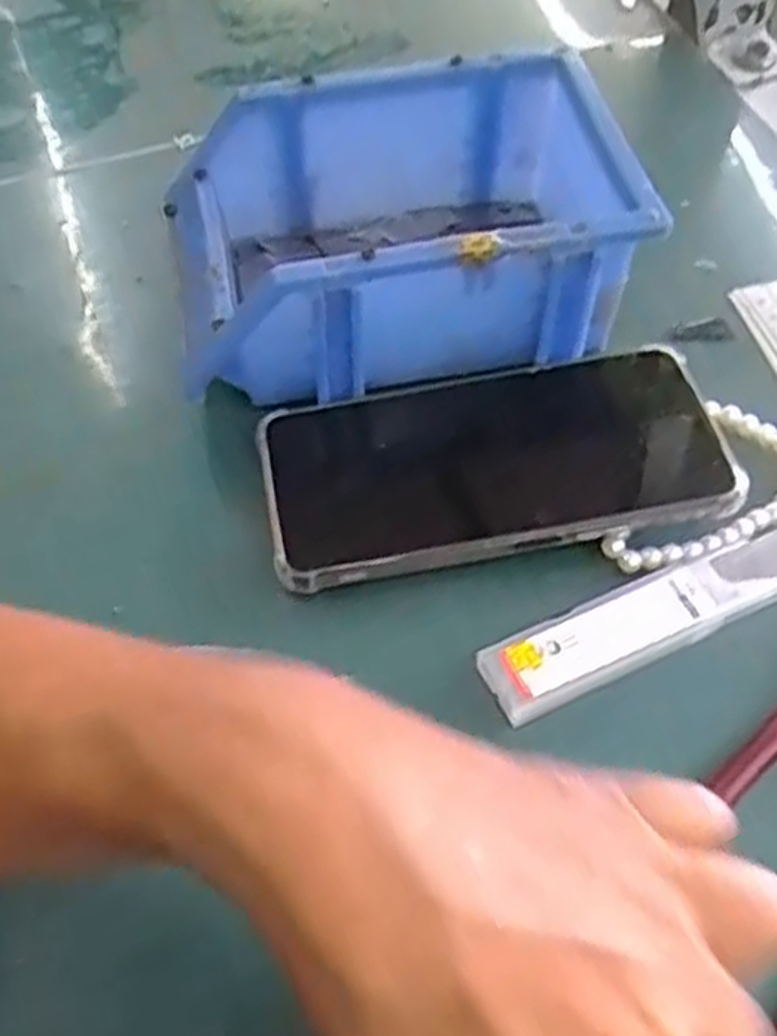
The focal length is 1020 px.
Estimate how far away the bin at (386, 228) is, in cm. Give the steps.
Edge pixels: (178, 282), (670, 212)
Actual size ≈ 20.3 cm
Apparent size = √((670 − 178)² + (282 − 212)²) = 497 px
Depth = focal length × actual size ÷ apparent size = 1020 × 20.3 ÷ 497 = 41.7 cm
